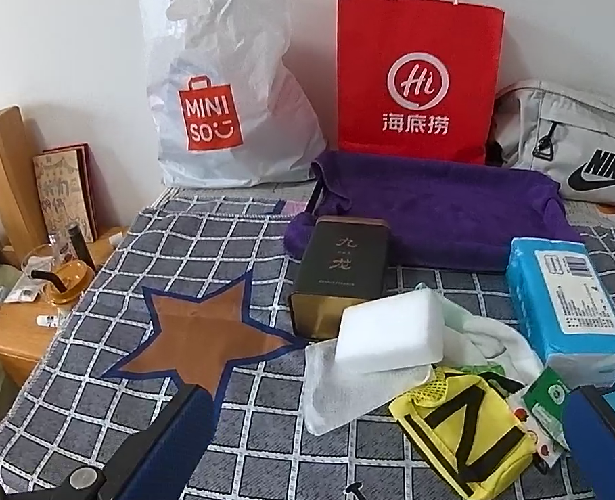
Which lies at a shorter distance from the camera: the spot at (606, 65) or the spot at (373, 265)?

The spot at (373, 265)

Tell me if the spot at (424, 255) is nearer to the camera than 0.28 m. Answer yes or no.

No

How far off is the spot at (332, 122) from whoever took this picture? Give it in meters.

Roughly 0.703 m

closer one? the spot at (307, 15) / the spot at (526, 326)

The spot at (526, 326)

